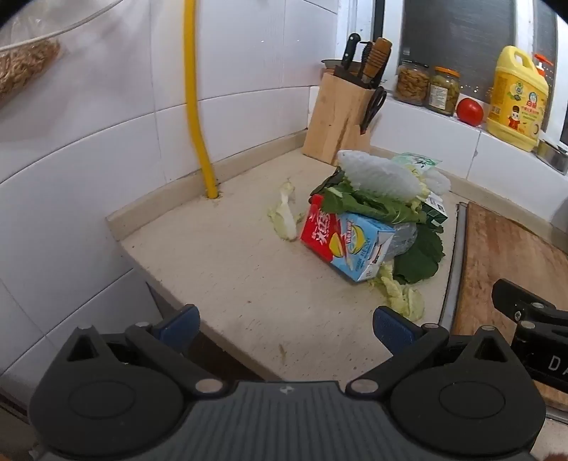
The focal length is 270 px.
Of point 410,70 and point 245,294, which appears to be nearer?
point 245,294

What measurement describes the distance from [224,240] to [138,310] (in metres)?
0.255

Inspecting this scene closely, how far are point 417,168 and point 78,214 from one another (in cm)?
50.2

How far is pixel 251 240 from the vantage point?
0.359 meters

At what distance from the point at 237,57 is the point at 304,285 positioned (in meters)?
0.418

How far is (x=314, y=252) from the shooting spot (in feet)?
1.138

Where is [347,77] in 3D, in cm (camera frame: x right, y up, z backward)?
(12.5, 34.3, -44.8)

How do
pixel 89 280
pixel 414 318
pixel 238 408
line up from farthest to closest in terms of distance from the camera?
pixel 89 280 → pixel 414 318 → pixel 238 408

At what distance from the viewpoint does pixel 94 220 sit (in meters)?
0.312

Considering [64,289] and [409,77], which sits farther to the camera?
[409,77]

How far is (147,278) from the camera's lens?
0.318 m

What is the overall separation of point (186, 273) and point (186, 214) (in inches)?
5.37

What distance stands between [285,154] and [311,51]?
296mm

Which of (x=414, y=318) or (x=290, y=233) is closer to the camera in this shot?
(x=414, y=318)

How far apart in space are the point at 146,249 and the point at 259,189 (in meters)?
0.230

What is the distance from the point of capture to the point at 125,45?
0.742 ft

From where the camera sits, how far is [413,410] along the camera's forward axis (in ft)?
0.154

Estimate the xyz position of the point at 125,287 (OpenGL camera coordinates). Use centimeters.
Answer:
(-28.3, -7.2, -40.2)

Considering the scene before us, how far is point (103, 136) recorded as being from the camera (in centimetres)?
27.3

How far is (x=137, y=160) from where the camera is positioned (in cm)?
33.7

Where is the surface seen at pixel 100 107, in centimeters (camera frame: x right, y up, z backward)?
(-24.4, 18.3, -24.9)

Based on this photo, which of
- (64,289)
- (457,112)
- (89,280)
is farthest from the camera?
(457,112)

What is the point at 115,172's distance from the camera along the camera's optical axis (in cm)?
31.5
